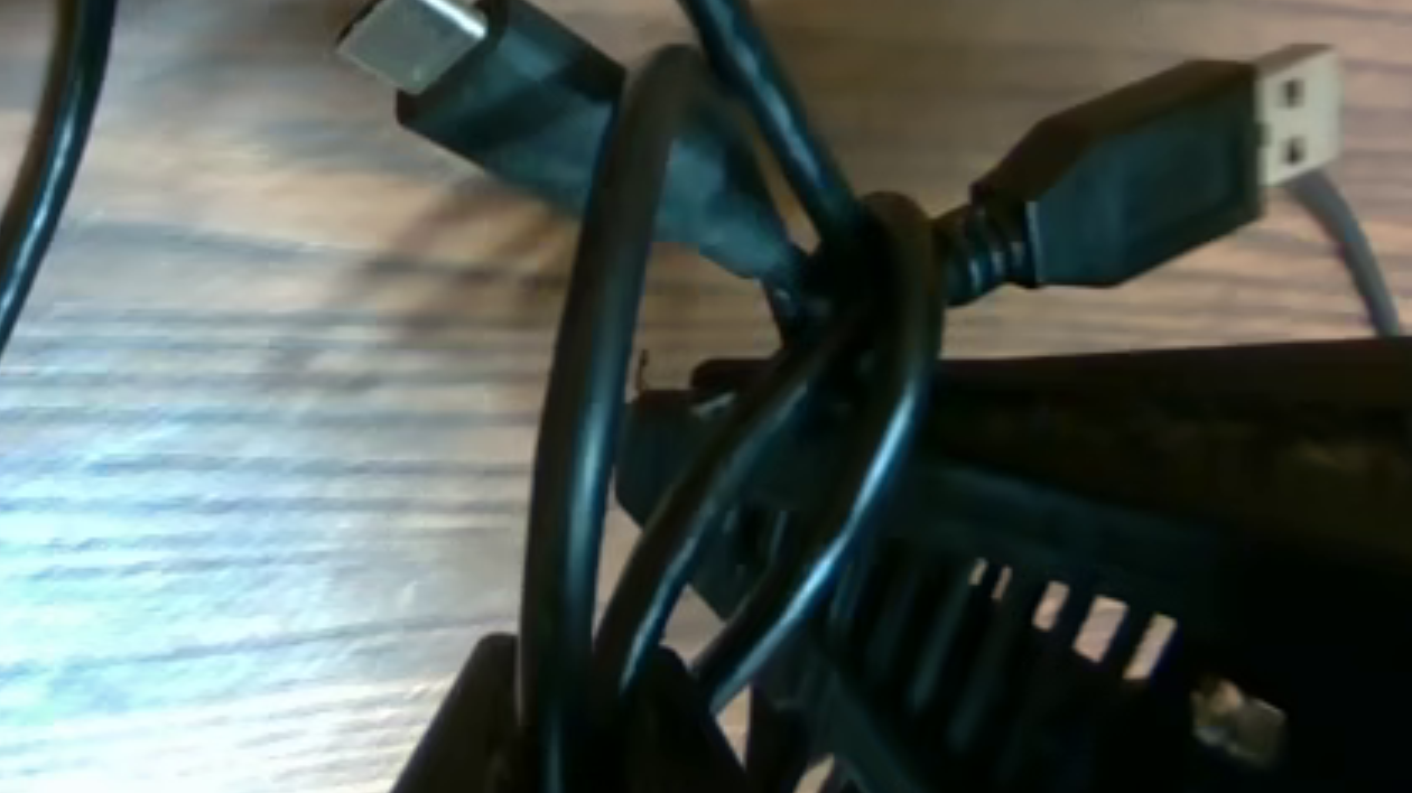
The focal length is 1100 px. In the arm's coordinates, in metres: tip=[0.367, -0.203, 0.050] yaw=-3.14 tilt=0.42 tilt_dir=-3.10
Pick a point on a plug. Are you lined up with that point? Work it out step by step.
Plug: at (505, 85)
Where the gripper would land: (404, 387)
Offset right in the picture ≈ -0.001 m
Offset up in the picture ≈ 0.050 m
Picture right, in the arm's axes = (cos(yaw), sin(yaw)) = (cos(-3.14), sin(-3.14)) = (-1.000, -0.002)
Picture up, in the arm's axes = (-sin(yaw), cos(yaw)) = (0.002, -1.000)
Move = offset right × picture right + offset up × picture up = -0.001 × (-1.000, -0.002) + 0.050 × (0.002, -1.000) = (0.001, -0.050) m
Target = tip + move = (0.367, -0.203) + (0.001, -0.050) = (0.368, -0.253) m
Length of the move = √(0.001² + (-0.050)²) = 0.050 m
Lined up (within 0.02 m)? 0.050 ≥ 0.02, so no
